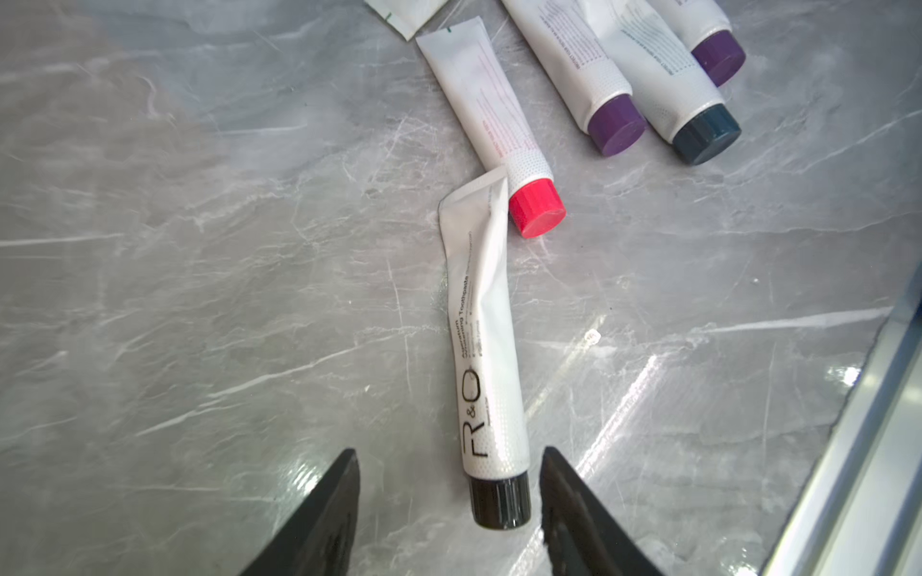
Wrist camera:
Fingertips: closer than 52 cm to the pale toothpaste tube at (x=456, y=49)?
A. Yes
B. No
A
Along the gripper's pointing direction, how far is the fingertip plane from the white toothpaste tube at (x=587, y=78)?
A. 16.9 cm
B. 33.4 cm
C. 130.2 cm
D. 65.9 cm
A
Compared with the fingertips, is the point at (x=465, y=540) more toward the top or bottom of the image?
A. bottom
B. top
A
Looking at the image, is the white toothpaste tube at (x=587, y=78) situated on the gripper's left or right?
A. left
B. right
B
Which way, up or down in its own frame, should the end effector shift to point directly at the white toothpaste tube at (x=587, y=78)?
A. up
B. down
A
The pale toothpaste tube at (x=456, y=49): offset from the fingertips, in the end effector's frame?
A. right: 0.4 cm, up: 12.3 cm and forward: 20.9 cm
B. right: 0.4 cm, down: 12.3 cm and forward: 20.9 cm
A
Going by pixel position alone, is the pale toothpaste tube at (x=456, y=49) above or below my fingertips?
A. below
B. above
B
